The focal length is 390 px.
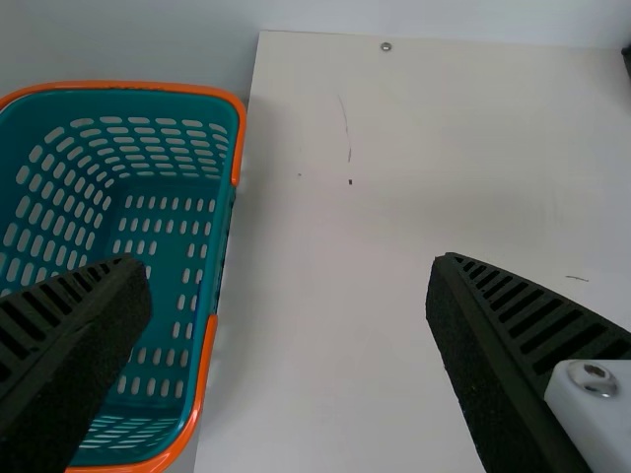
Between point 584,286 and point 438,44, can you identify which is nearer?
point 584,286

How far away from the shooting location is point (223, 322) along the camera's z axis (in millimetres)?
380

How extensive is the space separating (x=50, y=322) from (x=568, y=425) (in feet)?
0.332

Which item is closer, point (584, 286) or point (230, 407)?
point (230, 407)

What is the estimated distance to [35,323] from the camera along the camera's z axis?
0.262ft

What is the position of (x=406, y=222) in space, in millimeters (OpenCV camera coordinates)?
(100, -9, 422)

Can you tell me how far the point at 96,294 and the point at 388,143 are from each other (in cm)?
41.1

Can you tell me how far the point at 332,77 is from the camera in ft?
1.625

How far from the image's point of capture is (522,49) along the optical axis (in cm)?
51.5

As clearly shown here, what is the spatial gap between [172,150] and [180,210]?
0.097 meters

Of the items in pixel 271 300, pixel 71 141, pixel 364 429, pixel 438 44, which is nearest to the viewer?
pixel 364 429

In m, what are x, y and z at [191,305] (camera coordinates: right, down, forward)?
(-0.169, 0.103, 0.524)

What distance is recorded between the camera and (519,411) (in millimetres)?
65

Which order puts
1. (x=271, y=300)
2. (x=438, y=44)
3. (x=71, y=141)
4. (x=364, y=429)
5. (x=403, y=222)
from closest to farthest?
(x=364, y=429), (x=271, y=300), (x=403, y=222), (x=71, y=141), (x=438, y=44)

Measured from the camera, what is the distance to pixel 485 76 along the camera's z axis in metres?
0.498

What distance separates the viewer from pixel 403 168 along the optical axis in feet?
1.465

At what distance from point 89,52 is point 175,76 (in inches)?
4.95

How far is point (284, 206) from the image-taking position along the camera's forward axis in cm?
42.8

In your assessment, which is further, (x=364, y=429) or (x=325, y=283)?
(x=325, y=283)

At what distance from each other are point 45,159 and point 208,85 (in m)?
0.273

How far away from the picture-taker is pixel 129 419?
444 mm

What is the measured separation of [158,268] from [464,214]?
0.413m

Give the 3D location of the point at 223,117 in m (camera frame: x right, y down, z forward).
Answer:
(-0.105, -0.128, 0.438)
